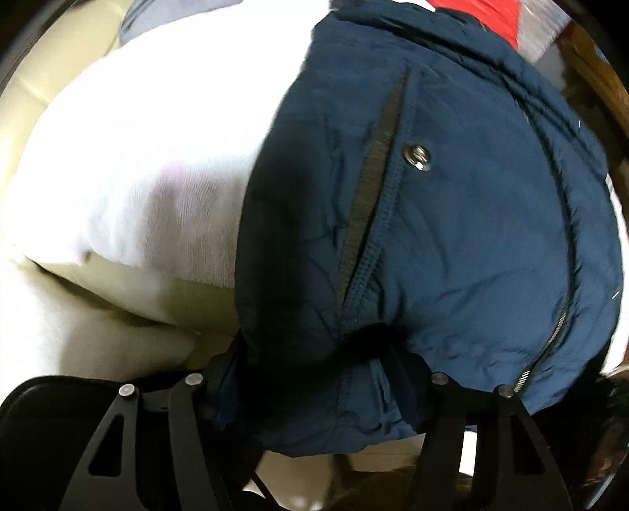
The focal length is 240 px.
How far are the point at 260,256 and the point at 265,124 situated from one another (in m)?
0.09

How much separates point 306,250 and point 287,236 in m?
0.01

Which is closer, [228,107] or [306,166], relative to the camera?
[306,166]

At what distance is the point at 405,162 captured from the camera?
0.11 m

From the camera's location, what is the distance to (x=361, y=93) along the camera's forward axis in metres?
0.11

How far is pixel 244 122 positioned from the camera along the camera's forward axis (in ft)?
0.43

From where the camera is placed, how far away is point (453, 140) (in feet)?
0.36

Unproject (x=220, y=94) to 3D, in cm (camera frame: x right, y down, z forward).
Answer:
(-7.1, -13.3, 13.9)

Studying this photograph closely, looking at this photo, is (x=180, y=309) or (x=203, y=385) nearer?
(x=203, y=385)

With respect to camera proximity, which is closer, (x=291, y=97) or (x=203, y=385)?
(x=203, y=385)

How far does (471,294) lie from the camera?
0.11 metres

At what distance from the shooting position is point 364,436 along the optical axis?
0.11 meters

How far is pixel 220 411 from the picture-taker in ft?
0.21

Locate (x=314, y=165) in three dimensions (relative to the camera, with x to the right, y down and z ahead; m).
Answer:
(0.000, -0.048, 0.105)

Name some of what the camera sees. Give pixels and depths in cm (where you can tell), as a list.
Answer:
- black zip (558, 328)
- cream sofa (59, 79)
- metal snap (417, 155): 10.7 cm

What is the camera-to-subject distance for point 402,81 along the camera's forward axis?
0.373 ft

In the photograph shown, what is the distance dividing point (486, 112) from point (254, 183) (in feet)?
0.54

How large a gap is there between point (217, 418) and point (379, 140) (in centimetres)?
13.7
